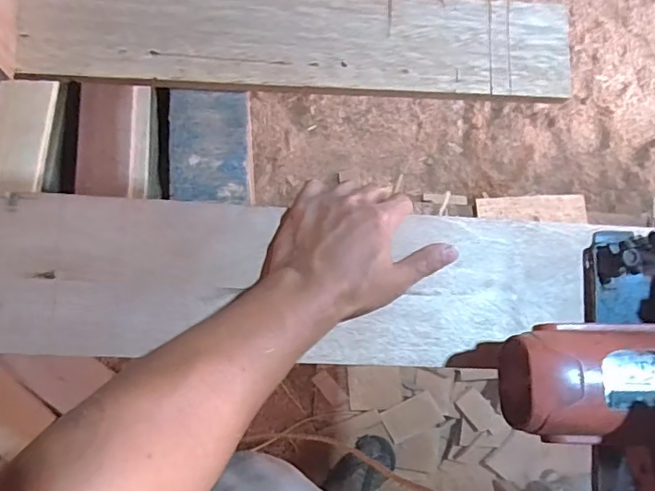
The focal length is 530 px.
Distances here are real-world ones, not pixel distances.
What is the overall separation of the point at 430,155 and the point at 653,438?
0.956 meters

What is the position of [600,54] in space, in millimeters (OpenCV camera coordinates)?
(690, -473, 1402)

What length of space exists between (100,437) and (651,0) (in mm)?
1716

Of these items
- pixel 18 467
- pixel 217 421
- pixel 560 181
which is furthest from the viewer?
pixel 560 181

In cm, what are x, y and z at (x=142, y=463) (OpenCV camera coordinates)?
(-8.9, 10.5, 24.1)

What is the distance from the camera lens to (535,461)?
1.175 meters

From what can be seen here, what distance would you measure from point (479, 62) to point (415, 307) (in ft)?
0.892

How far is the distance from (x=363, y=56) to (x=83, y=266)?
13.12 inches

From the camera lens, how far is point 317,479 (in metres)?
1.162

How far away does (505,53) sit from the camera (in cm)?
56.9

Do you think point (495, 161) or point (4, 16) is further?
point (495, 161)

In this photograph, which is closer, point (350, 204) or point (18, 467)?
point (18, 467)

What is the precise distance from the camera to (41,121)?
1.029 m

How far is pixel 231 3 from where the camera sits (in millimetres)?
542

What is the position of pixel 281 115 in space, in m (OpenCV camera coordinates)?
(-0.112, -0.304, 1.301)

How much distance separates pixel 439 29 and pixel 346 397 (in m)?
0.859

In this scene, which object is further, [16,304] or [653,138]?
[653,138]

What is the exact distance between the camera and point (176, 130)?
0.531m

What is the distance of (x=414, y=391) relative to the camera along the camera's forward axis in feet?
3.898

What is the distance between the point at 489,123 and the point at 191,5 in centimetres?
97.0

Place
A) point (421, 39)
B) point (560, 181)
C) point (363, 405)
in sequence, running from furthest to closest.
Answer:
point (560, 181) → point (363, 405) → point (421, 39)

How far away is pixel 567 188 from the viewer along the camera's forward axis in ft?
4.300

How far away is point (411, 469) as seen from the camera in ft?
3.803
